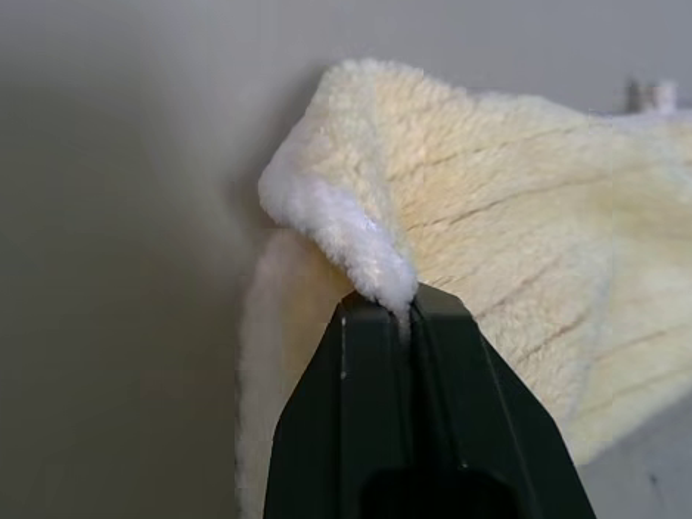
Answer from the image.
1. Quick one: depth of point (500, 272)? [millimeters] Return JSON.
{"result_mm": 126}
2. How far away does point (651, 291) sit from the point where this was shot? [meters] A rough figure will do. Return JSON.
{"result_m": 0.16}
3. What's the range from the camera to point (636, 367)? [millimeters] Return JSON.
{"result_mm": 152}
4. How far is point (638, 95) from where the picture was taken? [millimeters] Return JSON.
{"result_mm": 254}
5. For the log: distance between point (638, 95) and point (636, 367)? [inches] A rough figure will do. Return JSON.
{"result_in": 6}
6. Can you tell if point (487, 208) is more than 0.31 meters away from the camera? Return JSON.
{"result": false}
